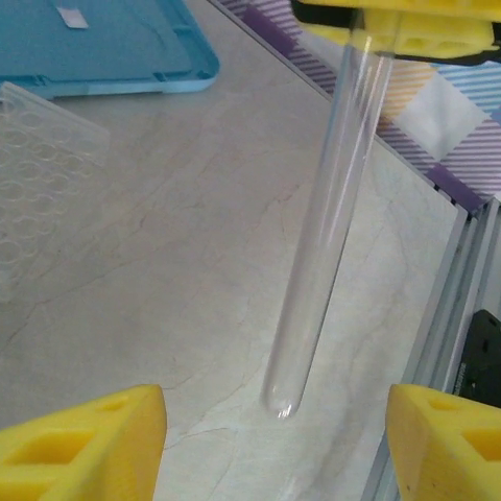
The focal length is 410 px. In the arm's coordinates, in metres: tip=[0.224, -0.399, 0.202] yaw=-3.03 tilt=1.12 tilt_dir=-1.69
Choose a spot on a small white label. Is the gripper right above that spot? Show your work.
Small white label: at (73, 18)
Spot straight below the gripper: (135, 485)
Gap right in the picture ≈ -0.131 m
Gap up in the picture ≈ 0.370 m
Picture right, in the arm's axes = (cos(yaw), sin(yaw)) = (cos(-3.03), sin(-3.03)) = (-0.994, -0.111)
Picture up, in the arm's axes = (-sin(yaw), cos(yaw)) = (0.111, -0.994)
Move = gap right × picture right + gap up × picture up = -0.131 × (-0.994, -0.111) + 0.370 × (0.111, -0.994) = (0.171, -0.353) m
New position = tip + move = (0.224, -0.399) + (0.171, -0.353) = (0.395, -0.752) m
Length of the move = √(0.171² + (-0.353)²) = 0.392 m
Lined up (within 0.02 m)? 0.392 ≥ 0.02, so no
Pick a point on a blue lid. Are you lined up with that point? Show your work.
Blue lid: at (54, 47)
Spot straight below the gripper: (135, 485)
Gap right in the picture ≈ -0.134 m
Gap up in the picture ≈ 0.324 m
Picture right, in the arm's axes = (cos(yaw), sin(yaw)) = (cos(-3.03), sin(-3.03)) = (-0.994, -0.111)
Picture up, in the arm's axes = (-sin(yaw), cos(yaw)) = (0.111, -0.994)
Move = gap right × picture right + gap up × picture up = -0.134 × (-0.994, -0.111) + 0.324 × (0.111, -0.994) = (0.169, -0.307) m
New position = tip + move = (0.224, -0.399) + (0.169, -0.307) = (0.393, -0.706) m
Length of the move = √(0.169² + (-0.307)²) = 0.350 m
Lined up (within 0.02 m)? 0.350 ≥ 0.02, so no
